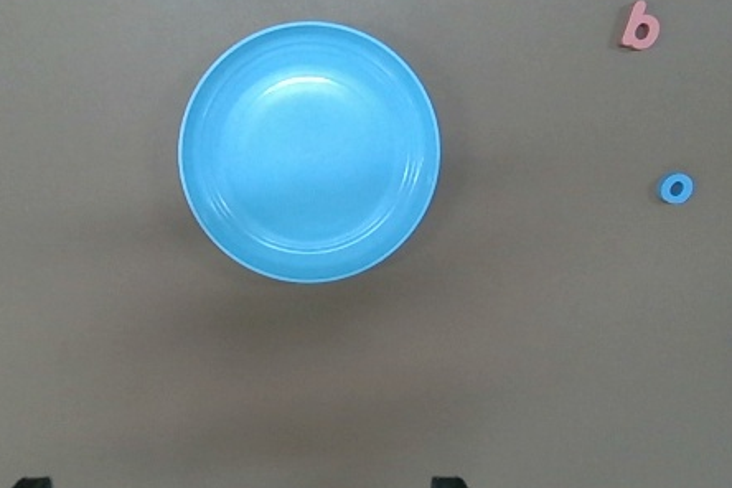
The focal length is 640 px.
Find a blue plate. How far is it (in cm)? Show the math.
Location: (309, 136)
Opposite edges: (216, 244), (402, 59)
Size in the image = √((402 - 216)² + (244 - 59)²) = 262 px
Physical size ≈ 19.7 cm
Depth = focal length · physical size / size in the image = 640 · 19.7 / 262 = 48.1 cm
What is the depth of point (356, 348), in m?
0.550
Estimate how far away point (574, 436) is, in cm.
57.1
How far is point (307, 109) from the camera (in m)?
0.492
